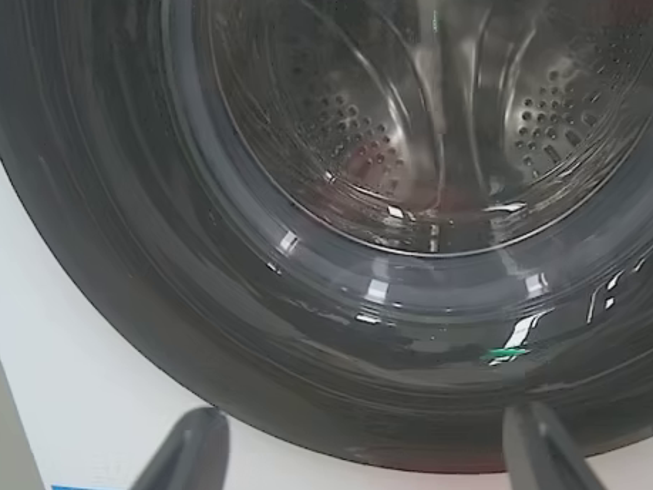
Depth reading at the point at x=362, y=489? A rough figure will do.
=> About 20 in.
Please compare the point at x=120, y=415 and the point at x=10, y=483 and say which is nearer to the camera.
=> That would be the point at x=120, y=415.
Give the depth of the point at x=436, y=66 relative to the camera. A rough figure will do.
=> Maybe 16 in.
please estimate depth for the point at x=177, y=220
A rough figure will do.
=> Roughly 16 in.
